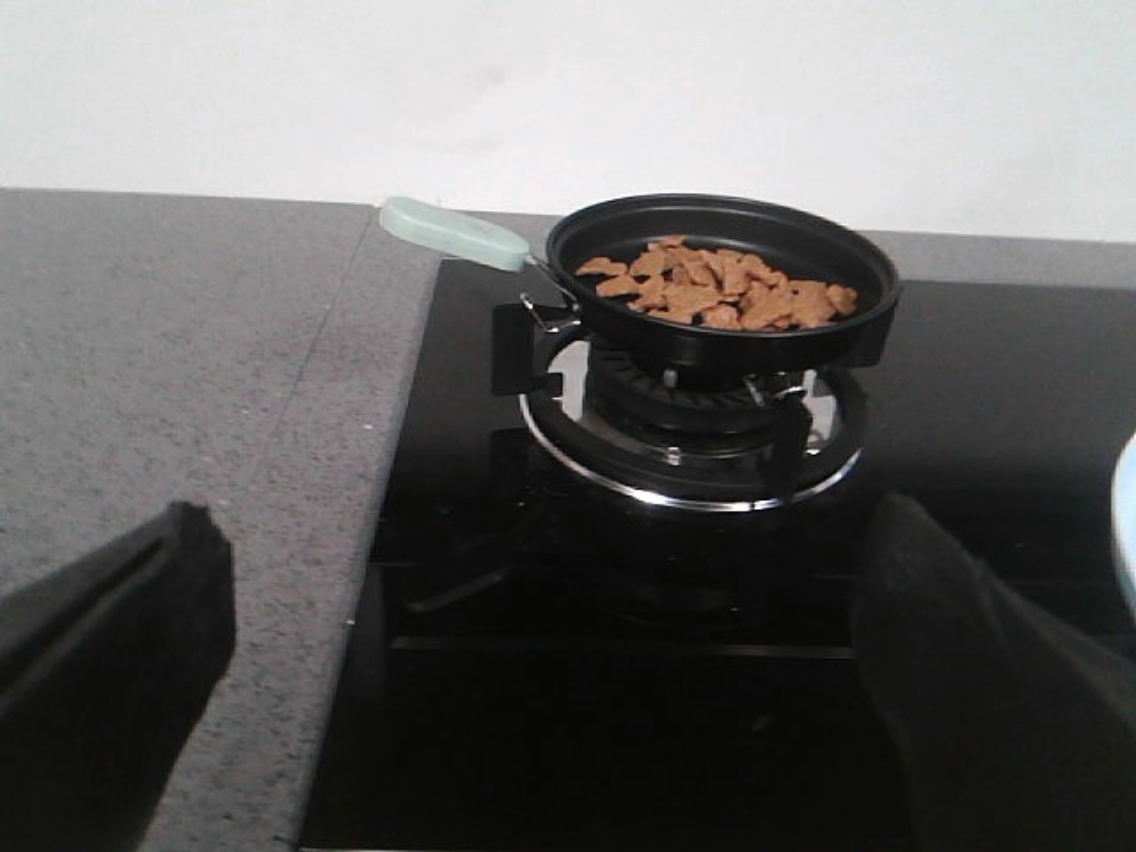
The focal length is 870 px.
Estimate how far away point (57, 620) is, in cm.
7.1
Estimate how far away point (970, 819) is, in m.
0.081
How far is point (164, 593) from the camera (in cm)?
8.2
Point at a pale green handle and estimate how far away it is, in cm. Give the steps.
Location: (419, 222)
Edges: (380, 210), (528, 255)
Size in pixels = √((528 - 380)² + (255 - 210)²) = 155 px
Physical size ≈ 6.4 cm
Distance = focal length × physical size / size in pixels = 870 × 6.4 / 155 = 35.9 cm
